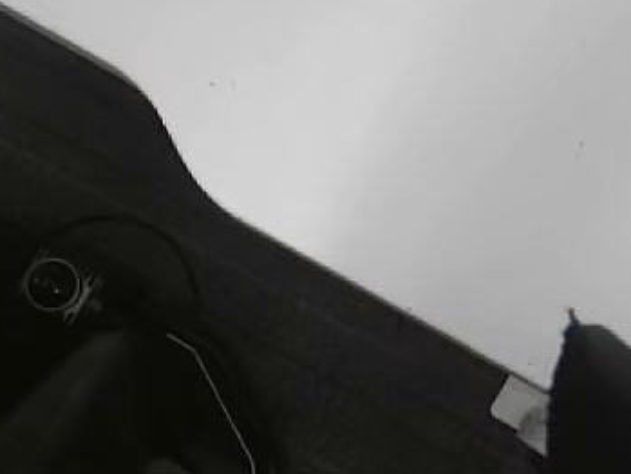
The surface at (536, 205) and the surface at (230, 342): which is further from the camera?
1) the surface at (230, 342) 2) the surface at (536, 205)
1
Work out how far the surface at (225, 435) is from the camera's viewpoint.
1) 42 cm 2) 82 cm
2
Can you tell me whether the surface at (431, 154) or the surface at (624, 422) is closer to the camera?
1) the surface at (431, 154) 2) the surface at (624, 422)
2
